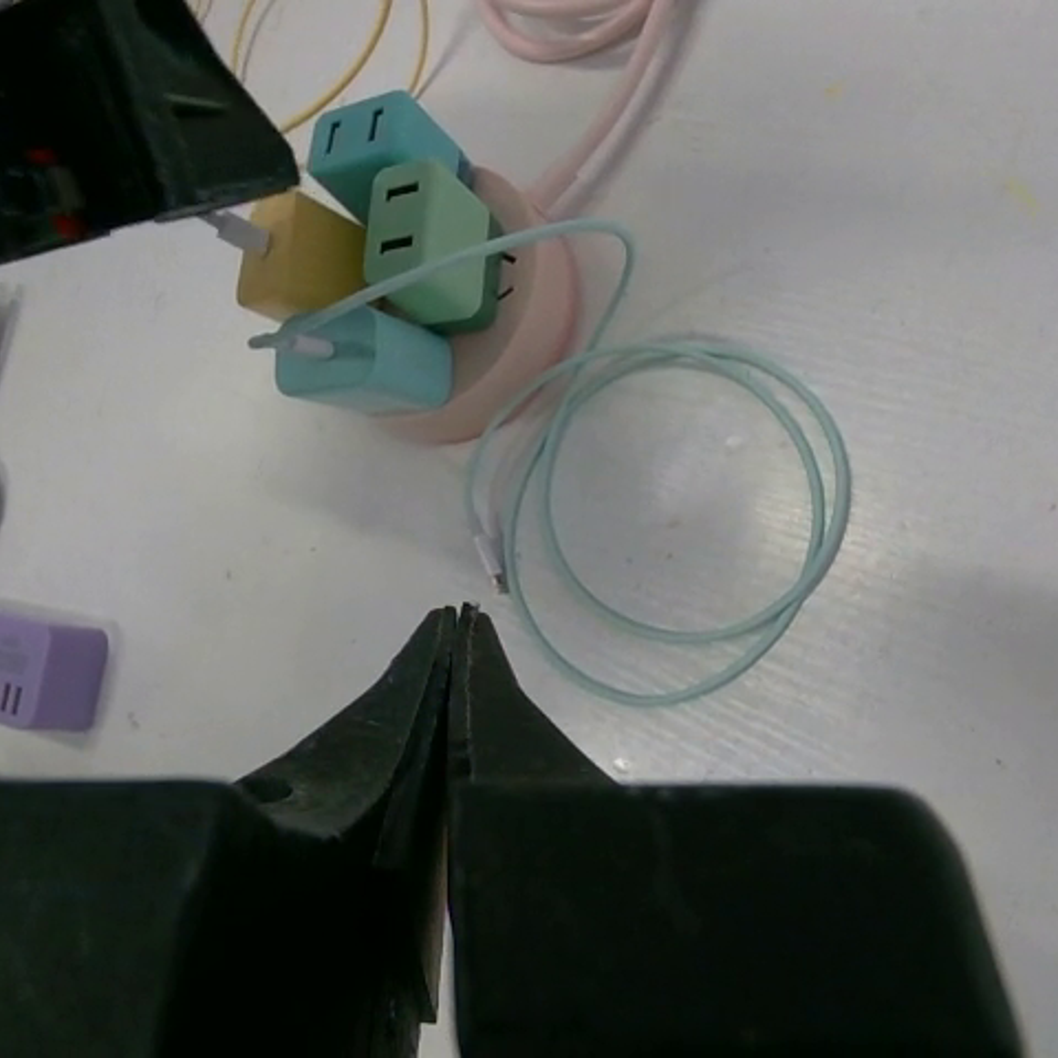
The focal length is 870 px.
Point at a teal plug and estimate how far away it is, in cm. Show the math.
Location: (371, 362)
Endpoints: (276, 360), (450, 360)
Span in pixels = 450 − 276 = 174 px
Physical span ≈ 5.7 cm
Depth = focal length × physical span ÷ span in pixels = 870 × 5.7 ÷ 174 = 28.5 cm
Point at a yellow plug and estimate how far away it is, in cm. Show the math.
Location: (311, 265)
Endpoints: (294, 313), (316, 201)
Span in pixels = √((316 − 294)² + (313 − 201)²) = 114 px
Physical span ≈ 4.0 cm
Depth = focal length × physical span ÷ span in pixels = 870 × 4.0 ÷ 114 = 30.5 cm
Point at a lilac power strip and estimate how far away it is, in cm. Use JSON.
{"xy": [14, 671], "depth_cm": 39.6}
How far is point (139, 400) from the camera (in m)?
0.44
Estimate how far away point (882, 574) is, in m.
0.24
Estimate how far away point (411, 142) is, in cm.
27.8
